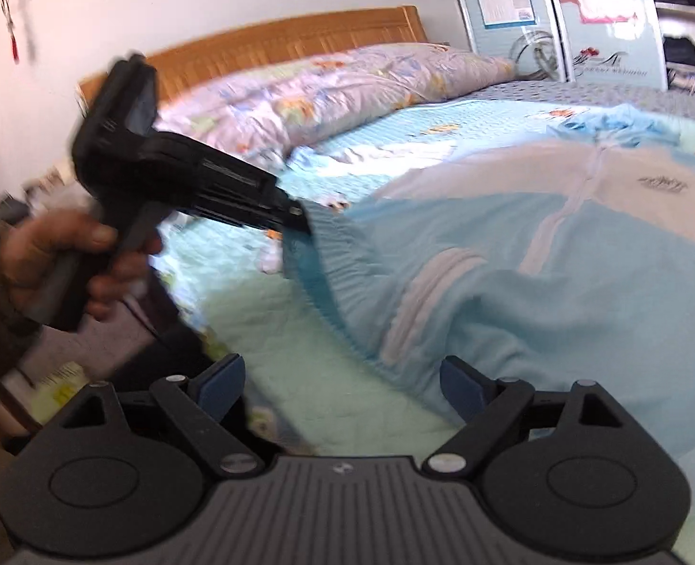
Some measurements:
### At what distance from the camera does the surface at (505,339) appear?
17.7 cm.

### At what distance from the camera does the surface at (603,177) appear?
30.9 cm.

### At what distance from the camera does the surface at (458,311) appear?
17.6 cm.

### At what distance from the camera does the surface at (435,111) appear?
93.5 cm.

### At what distance from the camera does the surface at (182,49) appear?
100.4 cm.

### At what distance from the camera does the surface at (338,98) appear?
86.1 cm.

### How much is the distance from the surface at (182,49) to the surface at (314,524)?
144.8 cm.

### Can you tell how far the surface at (314,524) is from the camera?
4.3 cm.

